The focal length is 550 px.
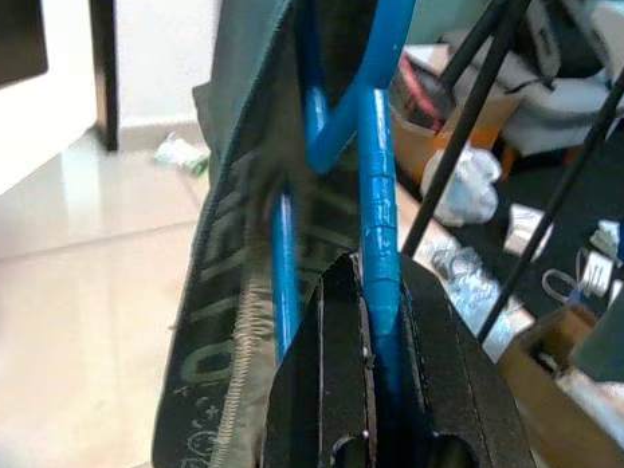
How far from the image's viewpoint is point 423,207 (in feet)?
2.043

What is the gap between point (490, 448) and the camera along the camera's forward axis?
0.064 meters

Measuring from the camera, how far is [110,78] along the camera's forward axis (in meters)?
1.363

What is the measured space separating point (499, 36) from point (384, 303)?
492mm

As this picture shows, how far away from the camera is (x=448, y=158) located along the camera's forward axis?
58.5 cm

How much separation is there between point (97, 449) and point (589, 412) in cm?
86.6

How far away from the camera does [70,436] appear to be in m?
0.930

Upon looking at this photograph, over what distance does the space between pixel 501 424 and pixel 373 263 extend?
0.089ft

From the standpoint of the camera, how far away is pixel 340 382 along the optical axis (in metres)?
0.068

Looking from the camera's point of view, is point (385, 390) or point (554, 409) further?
point (554, 409)

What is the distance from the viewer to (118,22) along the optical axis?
4.205 ft

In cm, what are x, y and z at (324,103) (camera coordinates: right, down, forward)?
(0.3, -2.9, 11.7)

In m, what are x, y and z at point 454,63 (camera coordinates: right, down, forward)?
(0.141, -0.169, 0.523)

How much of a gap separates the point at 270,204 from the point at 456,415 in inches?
3.52

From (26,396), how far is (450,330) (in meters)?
1.062

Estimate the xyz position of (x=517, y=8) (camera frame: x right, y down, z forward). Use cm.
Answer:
(18.7, -20.5, 47.6)

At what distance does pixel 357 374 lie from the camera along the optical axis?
6.9 cm

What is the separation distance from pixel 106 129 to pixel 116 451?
0.856 m

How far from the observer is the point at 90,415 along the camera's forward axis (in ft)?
3.150
